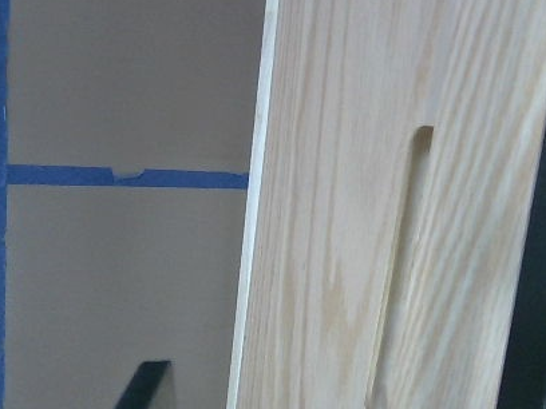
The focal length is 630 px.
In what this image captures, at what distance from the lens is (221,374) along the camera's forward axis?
15.20 inches

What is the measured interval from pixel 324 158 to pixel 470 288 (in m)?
0.105

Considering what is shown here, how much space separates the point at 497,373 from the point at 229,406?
0.234m

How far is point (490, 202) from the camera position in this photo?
0.191 meters

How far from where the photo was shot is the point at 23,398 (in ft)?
1.115

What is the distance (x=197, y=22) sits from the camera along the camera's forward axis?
0.327 m

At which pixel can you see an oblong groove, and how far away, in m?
(399, 282), 0.235 m

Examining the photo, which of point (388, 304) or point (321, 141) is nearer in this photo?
point (388, 304)

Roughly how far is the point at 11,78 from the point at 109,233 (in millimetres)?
89

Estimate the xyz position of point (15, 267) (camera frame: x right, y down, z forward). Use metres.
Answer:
(-0.128, 0.032, 0.321)

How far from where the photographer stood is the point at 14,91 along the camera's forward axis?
301mm

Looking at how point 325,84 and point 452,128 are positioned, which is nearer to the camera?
point 452,128

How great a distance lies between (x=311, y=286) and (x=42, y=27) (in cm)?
17.3

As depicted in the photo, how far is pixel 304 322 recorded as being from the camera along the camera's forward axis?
300 mm

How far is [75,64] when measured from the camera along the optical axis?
309mm

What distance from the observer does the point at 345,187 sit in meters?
0.266

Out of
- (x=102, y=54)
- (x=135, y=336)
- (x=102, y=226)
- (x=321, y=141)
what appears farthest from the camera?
(x=135, y=336)

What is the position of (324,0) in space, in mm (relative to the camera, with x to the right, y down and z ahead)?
(23, -92, 284)
